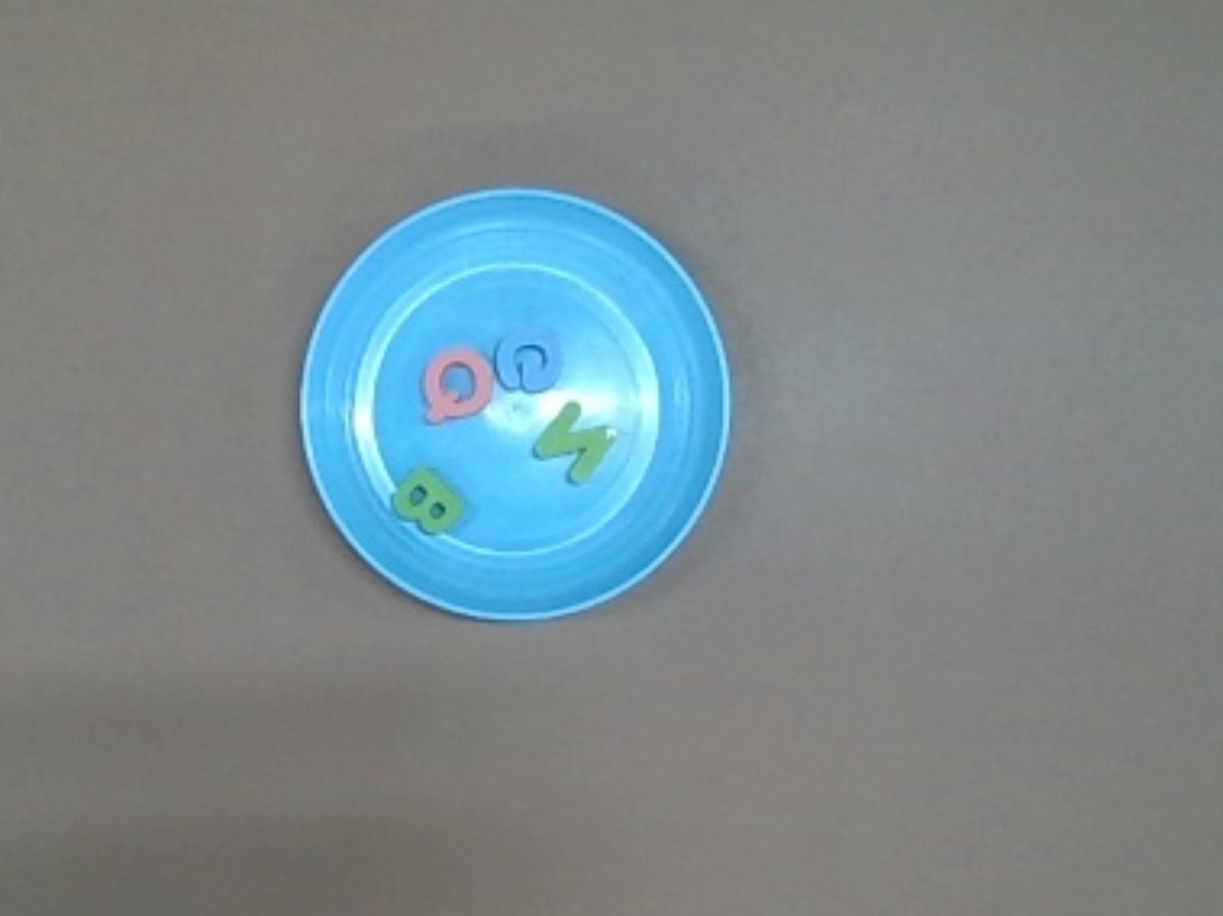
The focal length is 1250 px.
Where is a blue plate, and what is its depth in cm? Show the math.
Location: (521, 378)
Opposite edges: (301, 404), (727, 404)
Apparent span = 727 - 301 = 426 px
Actual span ≈ 19.7 cm
Distance from the camera = focal length * actual span / apparent span = 1250 * 19.7 / 426 = 57.8 cm
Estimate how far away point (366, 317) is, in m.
0.584
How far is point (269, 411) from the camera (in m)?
0.601
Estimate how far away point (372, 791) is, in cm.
61.1
